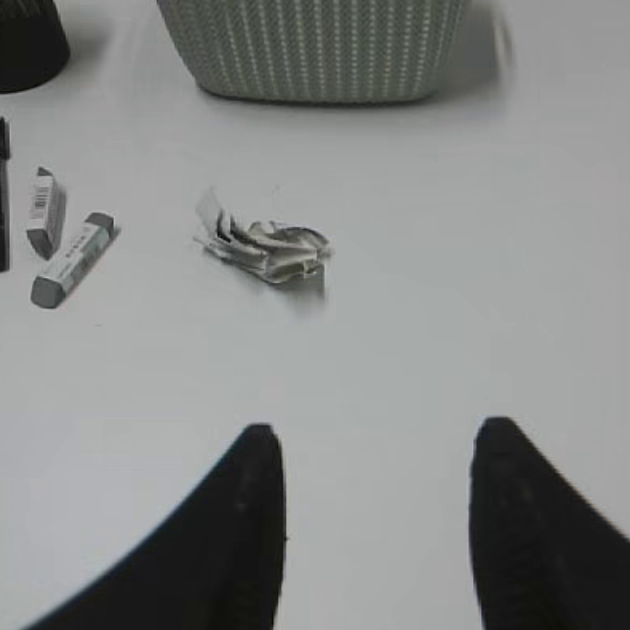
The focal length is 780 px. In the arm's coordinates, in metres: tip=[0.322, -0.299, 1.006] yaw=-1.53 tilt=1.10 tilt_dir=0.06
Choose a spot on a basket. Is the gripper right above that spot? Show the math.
Basket: at (282, 34)
Spot straight below the gripper: below the picture
Error right in the picture ≈ -0.057 m
Error up in the picture ≈ 0.375 m
Picture right, in the arm's axes = (cos(yaw), sin(yaw)) = (cos(-1.53), sin(-1.53)) = (0.041, -0.999)
Picture up, in the arm's axes = (-sin(yaw), cos(yaw)) = (0.999, 0.041)
Move = error right · picture right + error up · picture up = -0.057 · (0.041, -0.999) + 0.375 · (0.999, 0.041) = (0.372, 0.072) m
Target = tip + move = (0.322, -0.299) + (0.372, 0.072) = (0.694, -0.227) m
Distance to move = √(0.372² + 0.072²) = 0.379 m
Lined up (within 0.02 m)? 0.379 ≥ 0.02, so no
